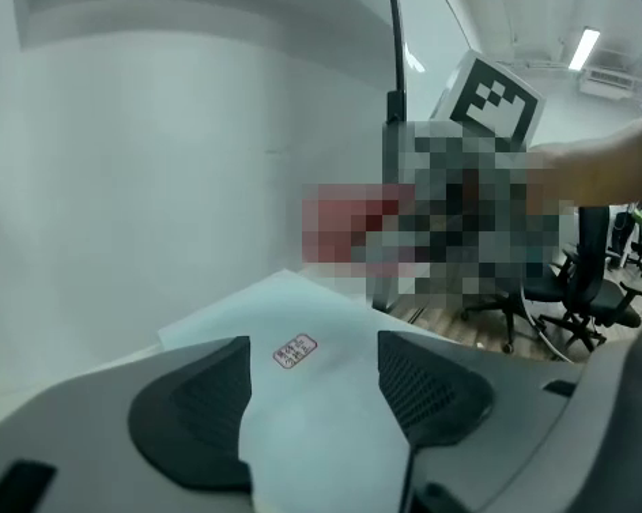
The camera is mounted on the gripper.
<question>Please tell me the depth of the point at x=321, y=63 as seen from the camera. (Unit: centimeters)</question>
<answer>The camera is 48.5 centimeters from the point at x=321, y=63.</answer>
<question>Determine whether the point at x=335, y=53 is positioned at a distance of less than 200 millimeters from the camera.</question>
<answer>No.</answer>
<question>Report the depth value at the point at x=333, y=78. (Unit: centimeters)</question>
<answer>Roughly 53.6 centimeters from the viewpoint.</answer>
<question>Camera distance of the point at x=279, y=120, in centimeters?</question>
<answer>I'd say 47.6 centimeters.</answer>
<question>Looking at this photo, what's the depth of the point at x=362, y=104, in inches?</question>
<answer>Looks like 25.9 inches.</answer>
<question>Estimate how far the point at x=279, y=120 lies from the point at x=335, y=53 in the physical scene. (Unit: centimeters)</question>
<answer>About 34.6 centimeters, straight-line.</answer>
